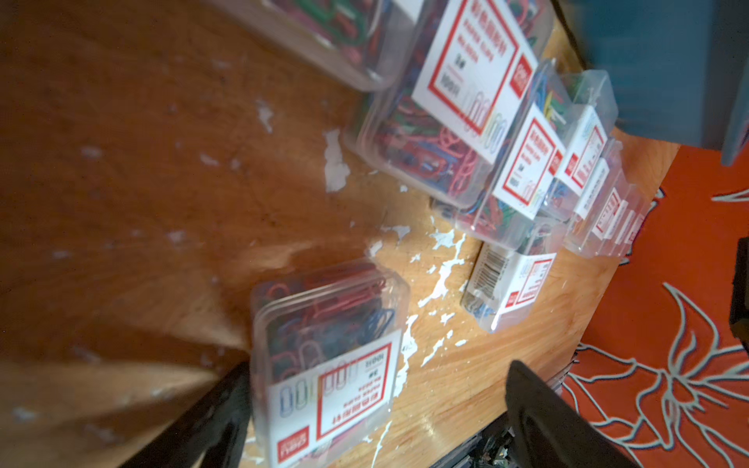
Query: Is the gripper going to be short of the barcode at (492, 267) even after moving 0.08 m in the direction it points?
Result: no
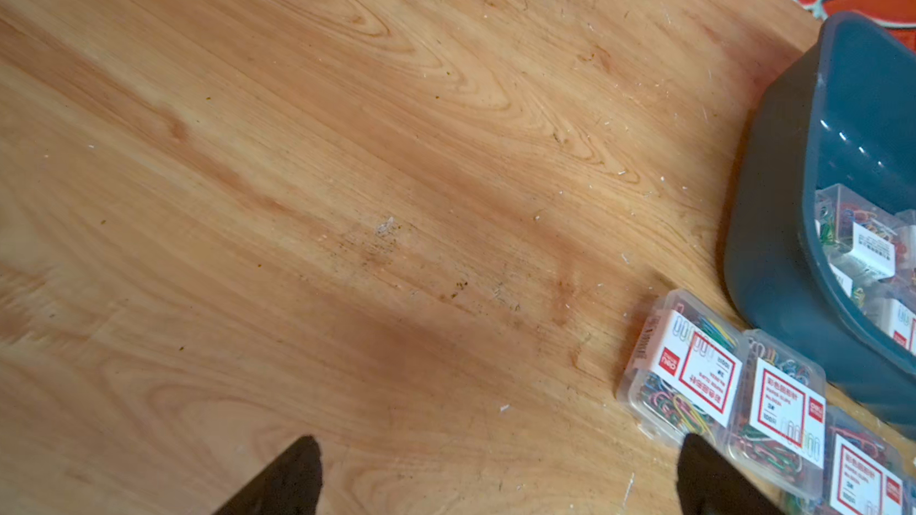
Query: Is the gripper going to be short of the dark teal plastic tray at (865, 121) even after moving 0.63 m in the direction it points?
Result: no
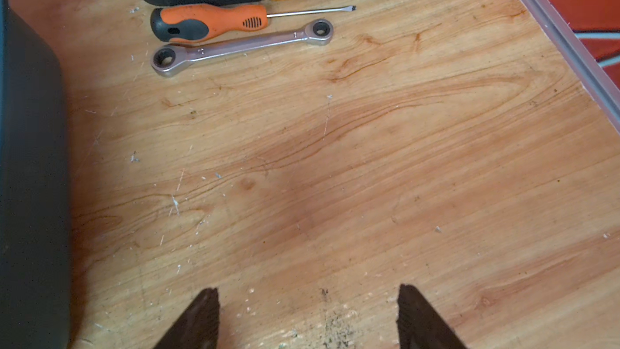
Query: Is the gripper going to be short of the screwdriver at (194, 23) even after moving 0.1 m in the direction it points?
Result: yes
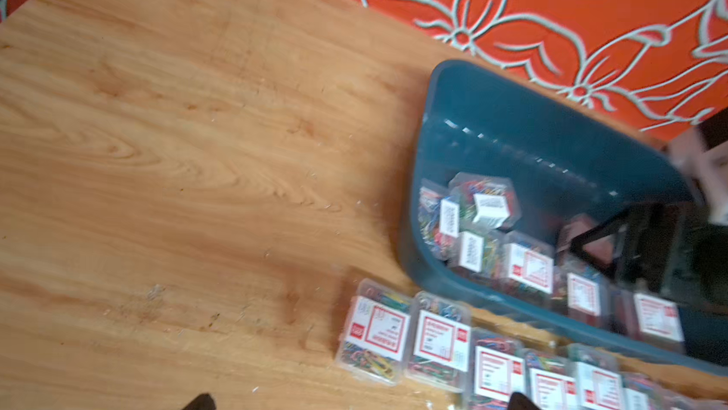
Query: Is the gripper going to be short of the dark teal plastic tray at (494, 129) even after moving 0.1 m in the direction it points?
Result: yes
